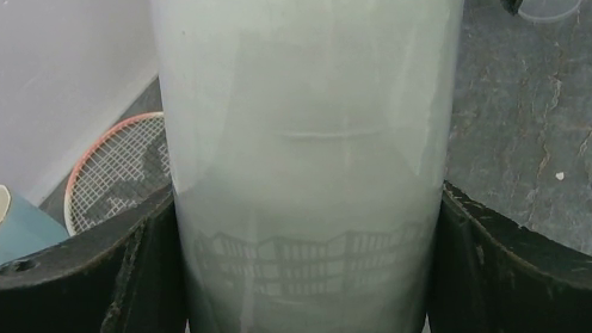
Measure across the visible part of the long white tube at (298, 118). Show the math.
True span ≈ 5.7 cm
Edge pixels: (166, 118), (449, 118)
Apparent span = 449 - 166 = 283 px
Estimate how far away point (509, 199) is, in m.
0.387
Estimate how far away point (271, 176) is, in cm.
8.6
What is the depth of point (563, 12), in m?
0.497
